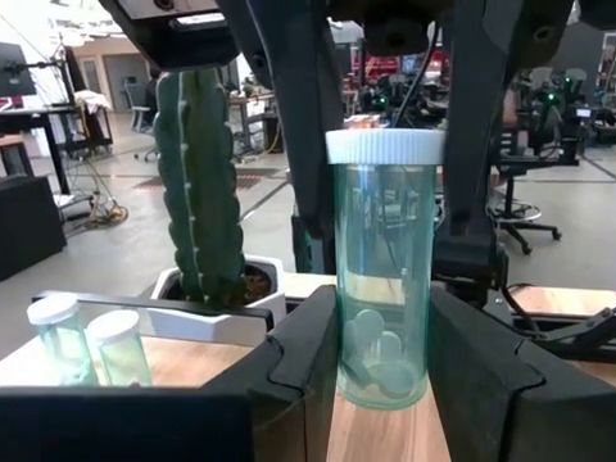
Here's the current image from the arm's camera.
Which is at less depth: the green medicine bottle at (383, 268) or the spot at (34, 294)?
the green medicine bottle at (383, 268)
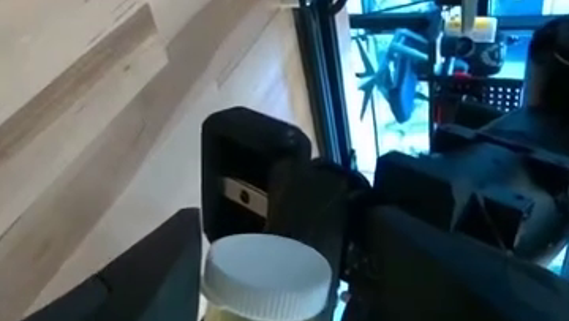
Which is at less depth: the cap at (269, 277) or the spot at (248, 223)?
the cap at (269, 277)
